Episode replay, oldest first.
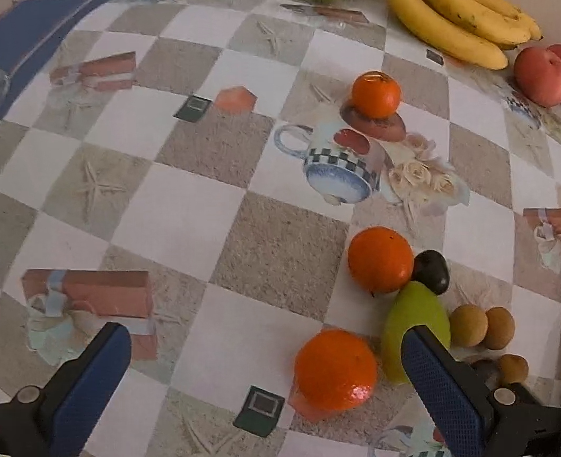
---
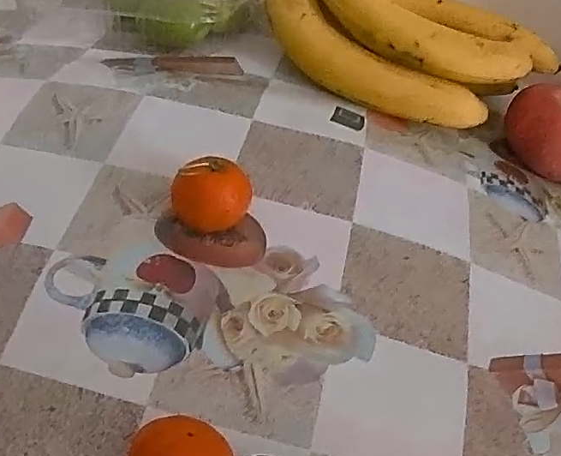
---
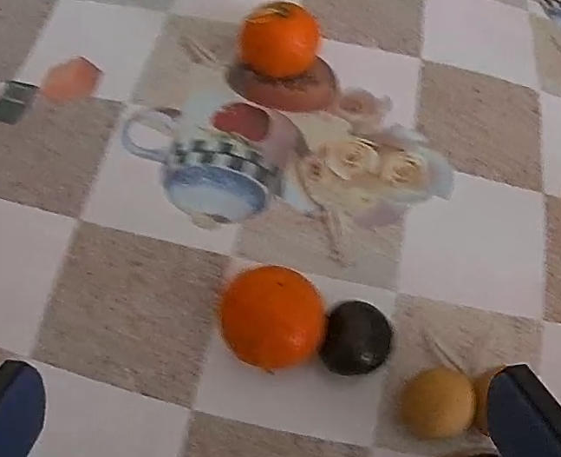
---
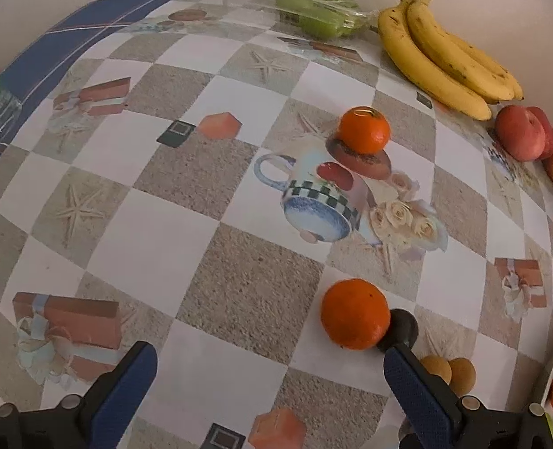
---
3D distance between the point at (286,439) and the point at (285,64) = 290 mm.
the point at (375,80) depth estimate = 240 mm.
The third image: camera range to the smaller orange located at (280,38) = 226 mm.
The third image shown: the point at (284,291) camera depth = 177 mm.
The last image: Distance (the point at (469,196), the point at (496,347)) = 131 mm.
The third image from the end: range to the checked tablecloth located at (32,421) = 178 mm.
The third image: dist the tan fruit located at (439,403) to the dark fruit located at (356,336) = 38 mm.
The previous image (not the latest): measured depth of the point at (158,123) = 236 mm.
